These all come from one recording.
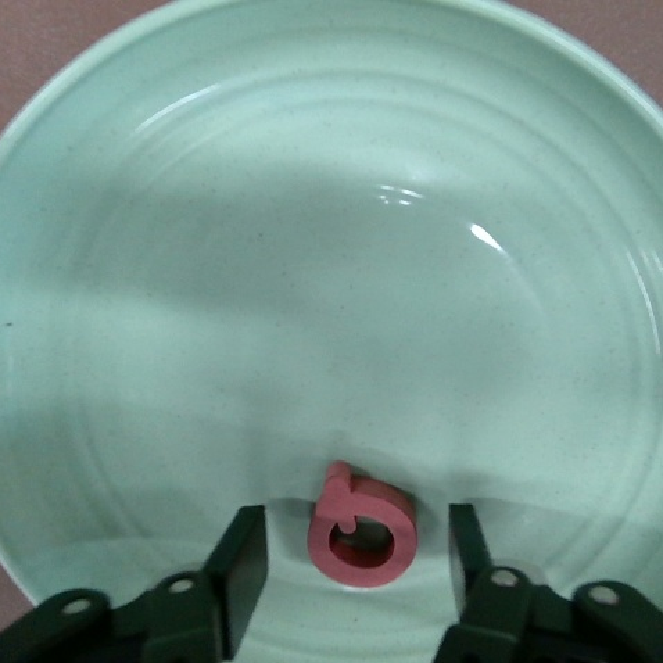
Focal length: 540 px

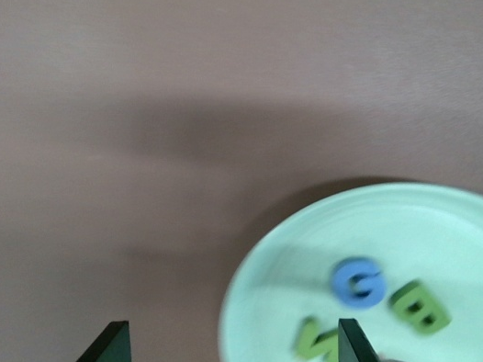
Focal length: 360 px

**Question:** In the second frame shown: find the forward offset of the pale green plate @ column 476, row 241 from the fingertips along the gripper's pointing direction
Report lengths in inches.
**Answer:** 1.5 in more.

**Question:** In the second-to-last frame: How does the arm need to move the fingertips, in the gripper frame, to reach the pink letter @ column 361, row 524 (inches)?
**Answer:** Roughly 0.1 in right, 0.2 in up and 0.3 in back.

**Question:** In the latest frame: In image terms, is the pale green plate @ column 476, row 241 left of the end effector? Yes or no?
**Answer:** no

